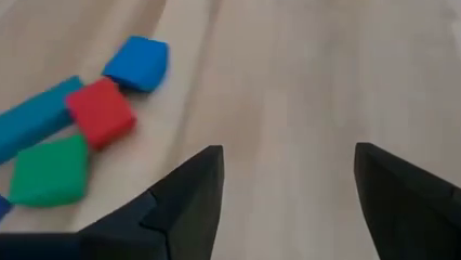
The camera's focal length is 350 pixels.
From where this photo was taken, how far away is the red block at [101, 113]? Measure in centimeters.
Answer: Approx. 20.9 cm
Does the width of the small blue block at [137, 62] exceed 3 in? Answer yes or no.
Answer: No
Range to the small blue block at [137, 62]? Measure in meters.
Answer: Approx. 0.232 m
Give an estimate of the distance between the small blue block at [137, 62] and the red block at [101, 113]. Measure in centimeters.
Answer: Approx. 4.3 cm
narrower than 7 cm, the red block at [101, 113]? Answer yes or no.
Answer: Yes
